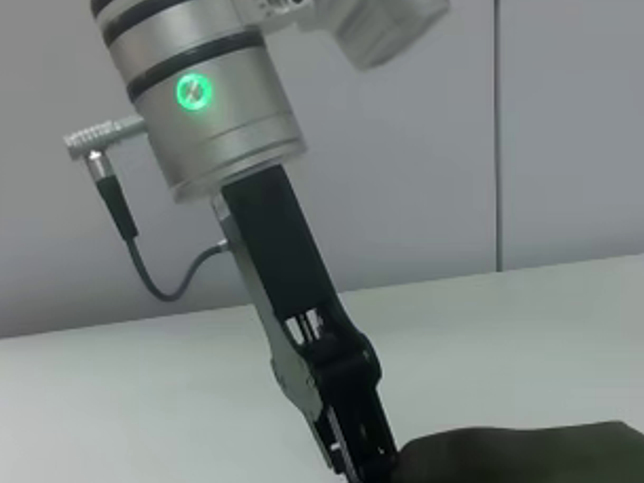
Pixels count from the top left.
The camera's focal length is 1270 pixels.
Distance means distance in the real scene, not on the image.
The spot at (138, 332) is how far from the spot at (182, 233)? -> Approx. 81 millimeters
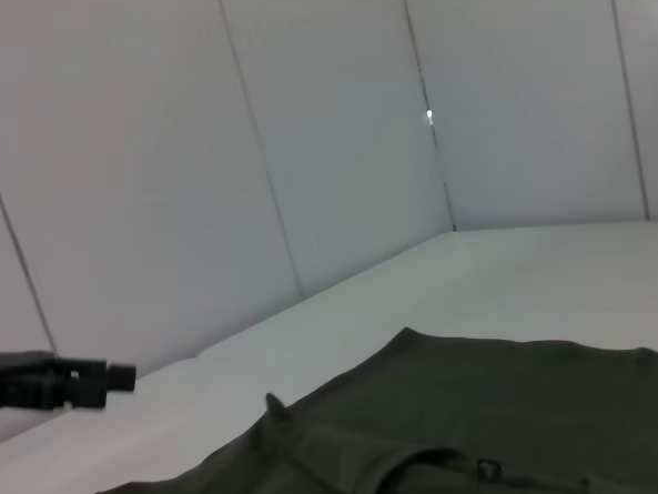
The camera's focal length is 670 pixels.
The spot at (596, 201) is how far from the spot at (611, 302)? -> Approx. 361 millimeters
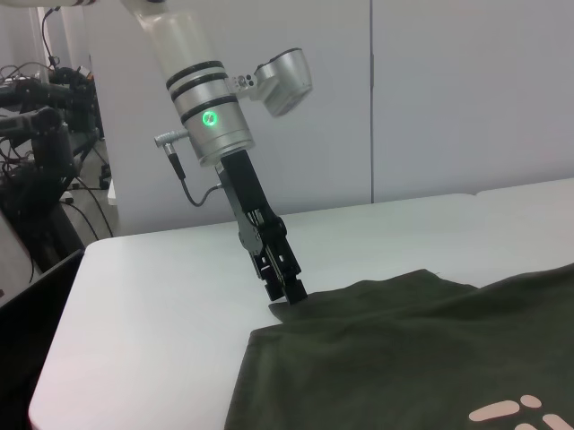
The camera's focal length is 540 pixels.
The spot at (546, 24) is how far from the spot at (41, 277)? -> Approx. 814 millimeters
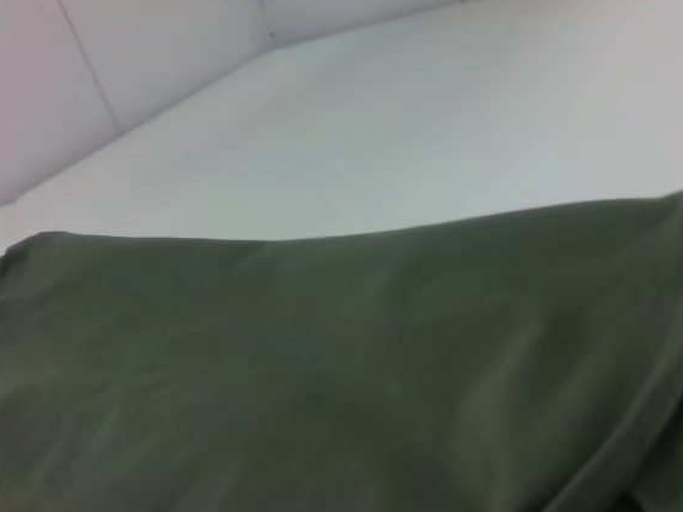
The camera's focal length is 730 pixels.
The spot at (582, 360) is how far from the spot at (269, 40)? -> Approx. 1164 millimeters
